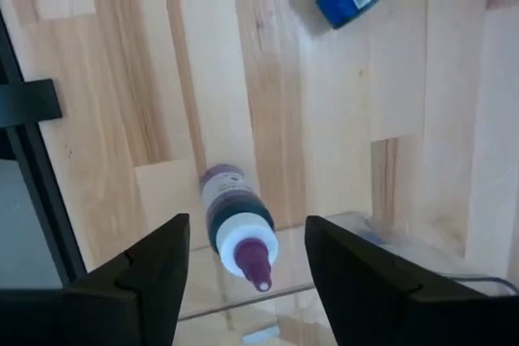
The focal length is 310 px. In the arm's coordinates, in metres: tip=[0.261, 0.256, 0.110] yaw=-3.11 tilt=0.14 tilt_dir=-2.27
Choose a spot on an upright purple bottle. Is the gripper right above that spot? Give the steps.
Upright purple bottle: at (236, 231)
Going straight down, the gripper lands at: (218, 156)
Gap right in the picture: about 0.000 m
Gap up in the picture: about -0.016 m
Picture right, in the arm's axes = (cos(yaw), sin(yaw)) = (cos(-3.11), sin(-3.11)) = (-1.000, -0.032)
Picture up, in the arm's axes = (-sin(yaw), cos(yaw)) = (0.032, -1.000)
Move = gap right * picture right + gap up * picture up = 0.000 * (-1.000, -0.032) + (-0.016) * (0.032, -1.000) = (-0.001, 0.016) m
New position = tip + move = (0.261, 0.256) + (-0.001, 0.016) = (0.260, 0.272) m
Distance to move = sqrt((-0.001)^2 + 0.016^2) = 0.016 m
Lined up (within 0.02 m)? 0.016 < 0.02, so yes
